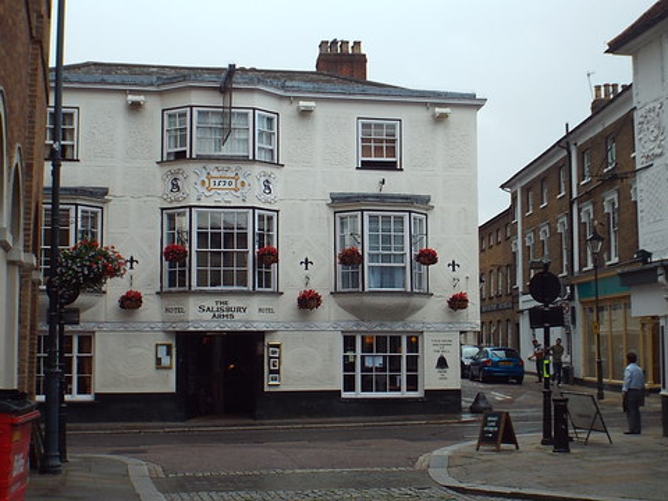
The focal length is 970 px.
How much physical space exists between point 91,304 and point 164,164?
164 inches

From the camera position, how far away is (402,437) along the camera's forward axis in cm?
2123

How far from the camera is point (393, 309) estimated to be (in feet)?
86.8

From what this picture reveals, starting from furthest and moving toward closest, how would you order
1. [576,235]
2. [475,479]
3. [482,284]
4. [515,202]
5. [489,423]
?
[482,284], [515,202], [576,235], [489,423], [475,479]

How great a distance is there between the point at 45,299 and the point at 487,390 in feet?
58.2

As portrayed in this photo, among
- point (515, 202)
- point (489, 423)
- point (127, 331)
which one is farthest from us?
point (515, 202)

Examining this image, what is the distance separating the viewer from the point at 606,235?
119ft

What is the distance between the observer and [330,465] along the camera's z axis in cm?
1602

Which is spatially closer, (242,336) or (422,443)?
(422,443)

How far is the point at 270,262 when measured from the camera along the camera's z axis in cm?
2513

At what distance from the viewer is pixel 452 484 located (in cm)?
1348

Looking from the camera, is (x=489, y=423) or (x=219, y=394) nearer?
(x=489, y=423)

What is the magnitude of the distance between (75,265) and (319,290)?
11482 millimetres

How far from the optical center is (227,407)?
90.0 ft

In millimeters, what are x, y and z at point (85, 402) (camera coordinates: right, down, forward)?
(-6450, 3957, 25073)

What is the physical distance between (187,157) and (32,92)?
11408 mm

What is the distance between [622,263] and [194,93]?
17.4 meters

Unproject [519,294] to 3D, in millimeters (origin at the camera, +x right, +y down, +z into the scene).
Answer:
(9401, 2218, 48992)

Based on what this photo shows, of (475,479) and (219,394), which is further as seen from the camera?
(219,394)

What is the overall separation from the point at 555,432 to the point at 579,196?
78.4 feet

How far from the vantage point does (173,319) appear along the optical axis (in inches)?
1002

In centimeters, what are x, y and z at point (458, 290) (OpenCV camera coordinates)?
(352, 112, 2732)

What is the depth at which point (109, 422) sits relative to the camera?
25185 mm
